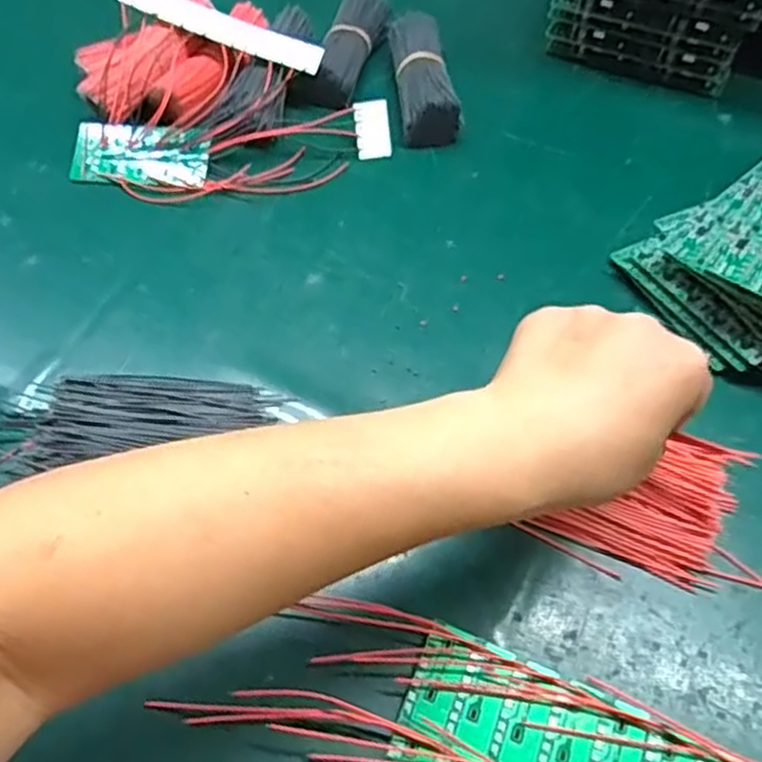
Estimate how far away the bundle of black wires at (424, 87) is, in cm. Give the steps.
Edges: (413, 10), (435, 147)
Real span ~ 10.5 cm
Apparent span = sqrt((435 - 413)**2 + (147 - 10)**2) = 139 px
Focal length ~ 740 px
Depth = focal length * real span / apparent span = 740 * 10.5 / 139 = 55.9 cm
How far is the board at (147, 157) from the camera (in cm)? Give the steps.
Edges: (73, 152), (209, 156)
Real span ~ 9.9 cm
Apparent span = sqrt((209 - 73)**2 + (156 - 152)**2) = 136 px
Depth = focal length * real span / apparent span = 740 * 9.9 / 136 = 53.9 cm
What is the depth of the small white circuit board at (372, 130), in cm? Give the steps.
Edges: (368, 100), (375, 159)
Real span ~ 4.3 cm
Apparent span = sqrt((375 - 368)**2 + (159 - 100)**2) = 59 px
Depth = focal length * real span / apparent span = 740 * 4.3 / 59 = 53.9 cm
